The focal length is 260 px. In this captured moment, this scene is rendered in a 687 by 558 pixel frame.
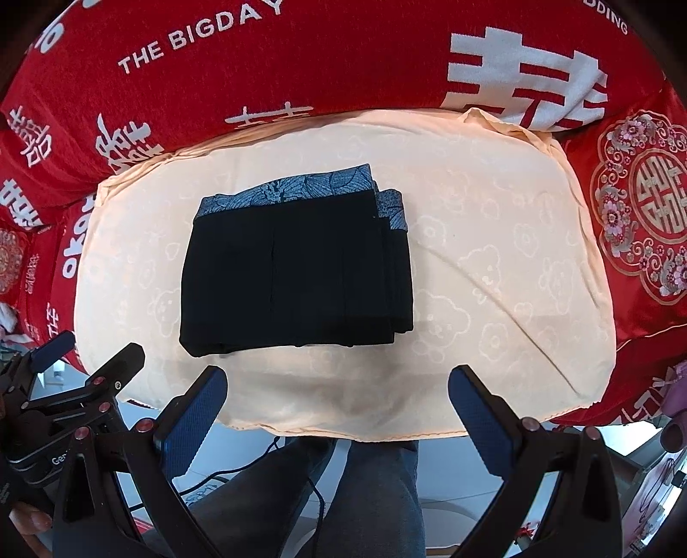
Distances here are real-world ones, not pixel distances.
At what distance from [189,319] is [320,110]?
38.1 centimetres

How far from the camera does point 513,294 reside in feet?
0.994

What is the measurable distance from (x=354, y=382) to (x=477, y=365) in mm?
164

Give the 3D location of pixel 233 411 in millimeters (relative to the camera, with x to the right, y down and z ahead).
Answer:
(-167, 190, 363)

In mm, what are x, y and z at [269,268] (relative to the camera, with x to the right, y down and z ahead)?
(-78, -26, 288)

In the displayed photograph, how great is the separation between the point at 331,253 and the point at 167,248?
1.096ft

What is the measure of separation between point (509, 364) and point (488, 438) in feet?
0.941

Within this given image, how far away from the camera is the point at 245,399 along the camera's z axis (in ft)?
1.167

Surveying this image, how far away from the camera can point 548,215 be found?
30.9 cm

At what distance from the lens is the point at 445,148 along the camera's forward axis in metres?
0.353

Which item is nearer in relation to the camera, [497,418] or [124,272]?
[497,418]

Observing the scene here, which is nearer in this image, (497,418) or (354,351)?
(497,418)

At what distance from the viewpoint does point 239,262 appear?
0.297m

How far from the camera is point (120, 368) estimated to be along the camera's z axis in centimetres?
11.5

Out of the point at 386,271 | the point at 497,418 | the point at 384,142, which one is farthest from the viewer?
the point at 384,142

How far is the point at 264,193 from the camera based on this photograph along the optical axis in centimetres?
30.6

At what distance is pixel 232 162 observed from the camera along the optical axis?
426mm

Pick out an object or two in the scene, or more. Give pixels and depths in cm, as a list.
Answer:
- peach cushion (507, 266): 31.0 cm
